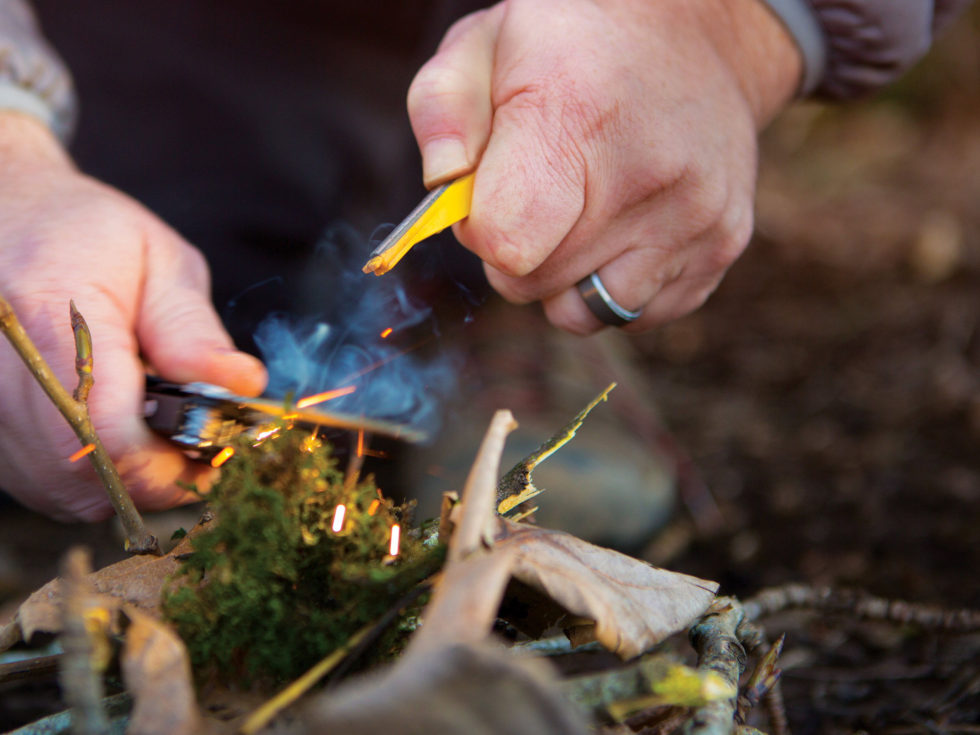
Report the depth value at the green moss.
Answer:
20.3 cm
